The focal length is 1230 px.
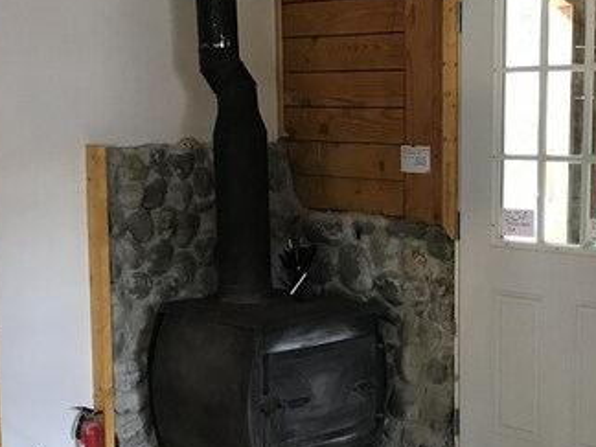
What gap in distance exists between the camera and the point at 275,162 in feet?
16.3

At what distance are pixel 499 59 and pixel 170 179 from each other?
4.25 ft

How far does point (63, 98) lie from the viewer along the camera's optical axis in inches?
175

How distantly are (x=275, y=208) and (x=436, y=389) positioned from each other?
1.00 meters

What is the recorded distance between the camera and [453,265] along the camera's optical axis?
175 inches

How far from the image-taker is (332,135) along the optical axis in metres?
4.89

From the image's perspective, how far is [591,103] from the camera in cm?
399

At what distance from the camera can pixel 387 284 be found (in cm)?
464

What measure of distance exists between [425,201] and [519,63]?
2.12ft

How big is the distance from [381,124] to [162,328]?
3.70 ft

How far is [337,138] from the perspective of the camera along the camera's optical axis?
16.0 ft

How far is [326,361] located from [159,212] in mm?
880

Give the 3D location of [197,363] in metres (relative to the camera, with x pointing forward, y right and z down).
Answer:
(4.32, -0.35, 0.49)

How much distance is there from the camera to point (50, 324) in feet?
14.7

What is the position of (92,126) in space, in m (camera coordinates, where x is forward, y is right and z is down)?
(4.51, -0.74, -0.35)

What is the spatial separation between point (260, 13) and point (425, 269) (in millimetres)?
1280

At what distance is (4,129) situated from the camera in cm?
429

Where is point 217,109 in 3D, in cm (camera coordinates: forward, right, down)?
(459, -29, -42)

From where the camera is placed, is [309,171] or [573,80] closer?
[573,80]
